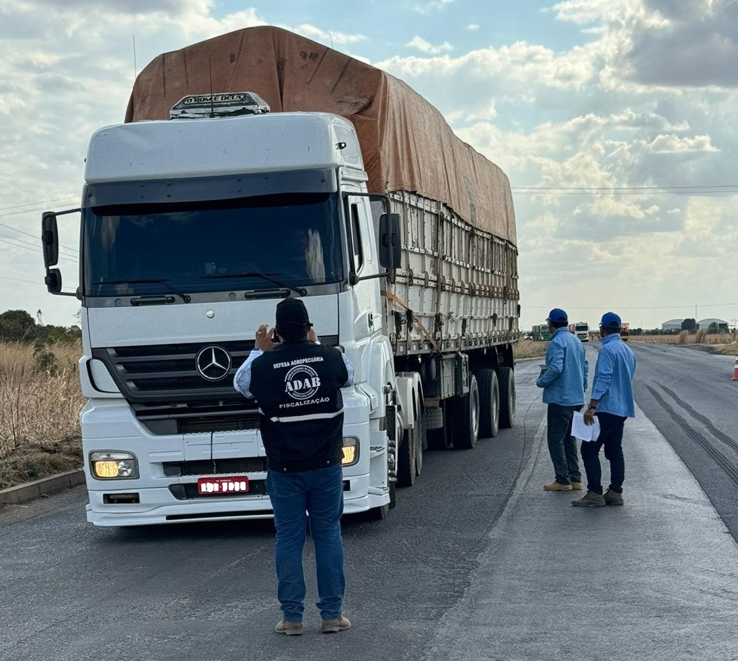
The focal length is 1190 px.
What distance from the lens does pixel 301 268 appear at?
9077mm

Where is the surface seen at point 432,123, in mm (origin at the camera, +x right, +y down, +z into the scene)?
(731, -2392, 13820)

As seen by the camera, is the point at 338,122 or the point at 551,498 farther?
the point at 551,498

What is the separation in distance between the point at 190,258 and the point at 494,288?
1018 cm

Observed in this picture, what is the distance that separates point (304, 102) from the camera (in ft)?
36.7

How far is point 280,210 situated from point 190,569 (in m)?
2.80

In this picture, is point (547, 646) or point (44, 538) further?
point (44, 538)

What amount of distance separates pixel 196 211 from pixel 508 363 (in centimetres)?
1167

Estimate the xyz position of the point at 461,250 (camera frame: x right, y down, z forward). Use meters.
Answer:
(1.20, -1.04, 15.50)

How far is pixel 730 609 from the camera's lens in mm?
6740

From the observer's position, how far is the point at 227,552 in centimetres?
896

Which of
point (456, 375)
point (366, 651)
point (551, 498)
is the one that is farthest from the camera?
point (456, 375)

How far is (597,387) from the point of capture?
1080 cm

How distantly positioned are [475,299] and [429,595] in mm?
9565

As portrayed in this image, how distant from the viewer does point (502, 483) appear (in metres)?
12.7

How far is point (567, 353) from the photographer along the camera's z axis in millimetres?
11917

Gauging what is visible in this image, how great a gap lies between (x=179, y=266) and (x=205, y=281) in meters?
0.24

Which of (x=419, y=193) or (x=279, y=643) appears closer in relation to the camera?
(x=279, y=643)

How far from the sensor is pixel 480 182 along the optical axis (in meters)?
17.7

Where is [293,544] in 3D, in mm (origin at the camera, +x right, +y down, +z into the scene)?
(-410, 1166, 6485)

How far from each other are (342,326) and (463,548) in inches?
74.1

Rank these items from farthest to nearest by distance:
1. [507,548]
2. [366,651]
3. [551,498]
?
[551,498] > [507,548] > [366,651]

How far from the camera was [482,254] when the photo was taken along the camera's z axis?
1748 cm
